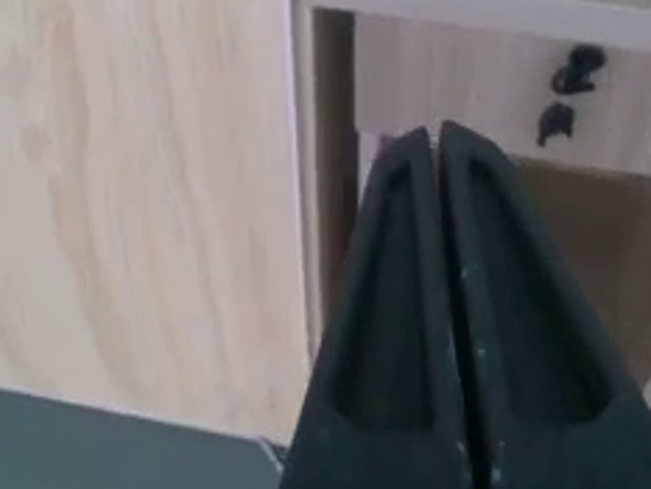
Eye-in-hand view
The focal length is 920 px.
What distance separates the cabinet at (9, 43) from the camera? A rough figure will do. ~22 in.
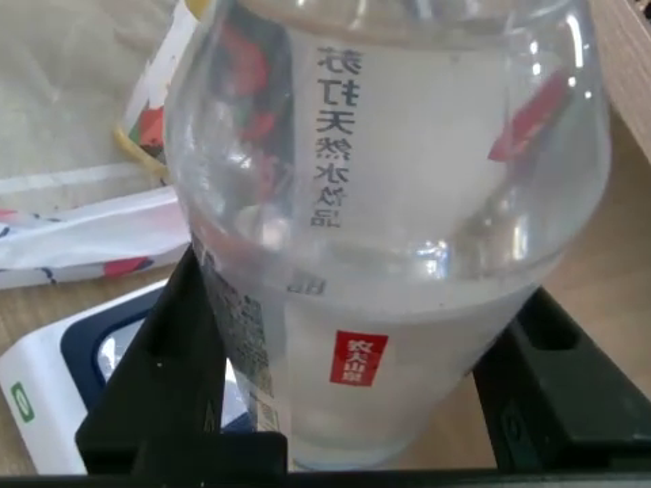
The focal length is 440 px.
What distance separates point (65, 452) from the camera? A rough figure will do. ~7 in.
